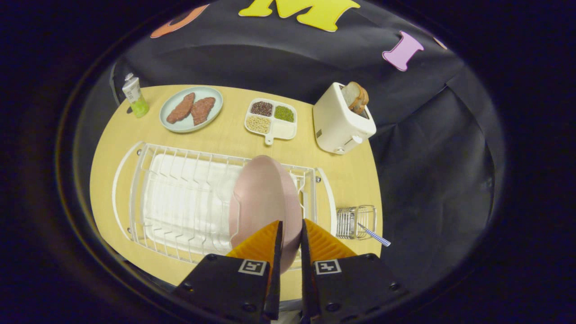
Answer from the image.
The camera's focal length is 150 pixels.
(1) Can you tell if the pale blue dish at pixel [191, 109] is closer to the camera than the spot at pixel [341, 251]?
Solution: nope
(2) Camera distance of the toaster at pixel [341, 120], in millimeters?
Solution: Looks like 345 mm.
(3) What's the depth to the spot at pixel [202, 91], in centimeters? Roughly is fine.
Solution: 39 cm.
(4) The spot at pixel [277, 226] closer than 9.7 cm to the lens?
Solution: nope
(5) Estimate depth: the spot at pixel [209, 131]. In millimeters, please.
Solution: 356 mm or so.
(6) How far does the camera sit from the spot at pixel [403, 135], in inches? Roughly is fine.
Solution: The spot at pixel [403, 135] sits about 27 in away.
